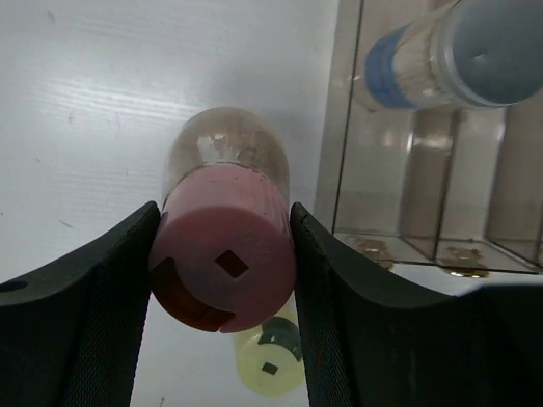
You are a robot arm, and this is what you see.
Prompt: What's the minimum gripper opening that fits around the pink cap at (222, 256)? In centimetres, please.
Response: 4

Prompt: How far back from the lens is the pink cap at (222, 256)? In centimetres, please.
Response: 12

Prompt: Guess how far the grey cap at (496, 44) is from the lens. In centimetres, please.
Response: 19

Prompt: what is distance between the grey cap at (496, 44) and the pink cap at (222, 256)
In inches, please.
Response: 7

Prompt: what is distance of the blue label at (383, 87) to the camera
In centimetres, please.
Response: 27

